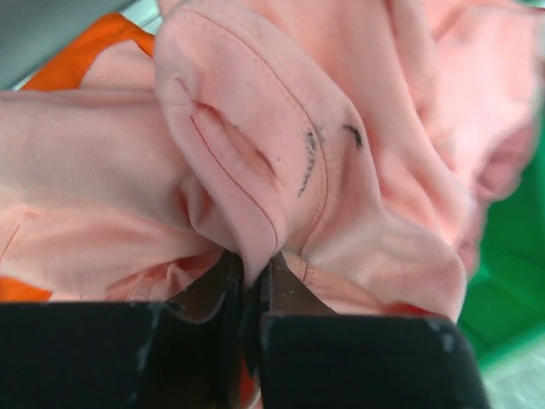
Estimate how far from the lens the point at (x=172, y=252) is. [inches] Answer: around 5.1 in
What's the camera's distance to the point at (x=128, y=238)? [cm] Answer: around 12.8 cm
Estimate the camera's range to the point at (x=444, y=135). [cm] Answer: around 13.5 cm
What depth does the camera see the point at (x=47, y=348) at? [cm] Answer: around 3.1 cm
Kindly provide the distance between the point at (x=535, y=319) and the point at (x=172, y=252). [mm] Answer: around 251 mm
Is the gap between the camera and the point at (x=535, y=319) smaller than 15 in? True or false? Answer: true
